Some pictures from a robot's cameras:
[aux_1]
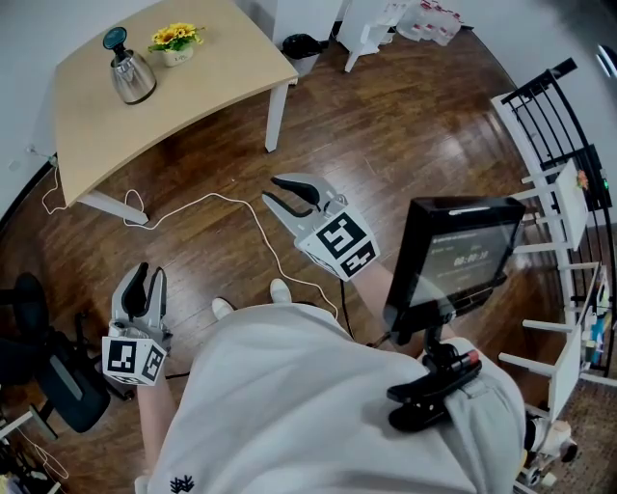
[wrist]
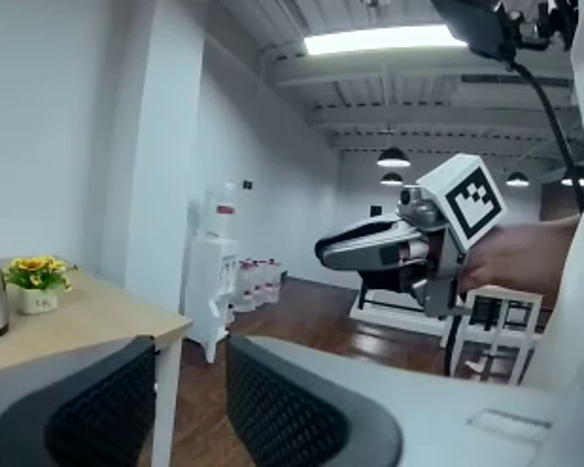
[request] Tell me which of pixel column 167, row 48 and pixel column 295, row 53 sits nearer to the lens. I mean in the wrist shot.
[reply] Pixel column 167, row 48 is closest.
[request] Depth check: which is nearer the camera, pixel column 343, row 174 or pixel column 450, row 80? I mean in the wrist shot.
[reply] Looks like pixel column 450, row 80.
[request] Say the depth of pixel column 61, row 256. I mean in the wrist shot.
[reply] It's roughly 4.0 feet from the lens.
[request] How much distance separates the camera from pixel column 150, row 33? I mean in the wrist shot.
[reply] Depth: 4.3 feet.
